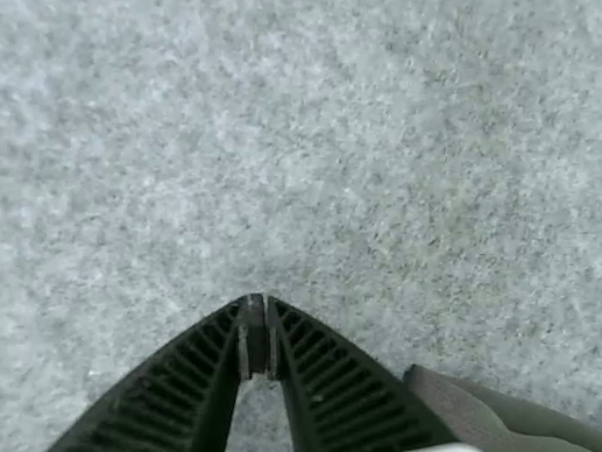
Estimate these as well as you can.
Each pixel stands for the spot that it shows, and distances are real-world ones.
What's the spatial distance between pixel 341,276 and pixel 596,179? Around 84 millimetres.
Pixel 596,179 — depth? Around 160 millimetres.
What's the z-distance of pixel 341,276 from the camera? Around 142 millimetres.
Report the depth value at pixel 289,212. Around 141 millimetres.
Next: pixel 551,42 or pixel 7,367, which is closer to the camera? Pixel 7,367.
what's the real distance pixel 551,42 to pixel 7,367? Around 167 millimetres.
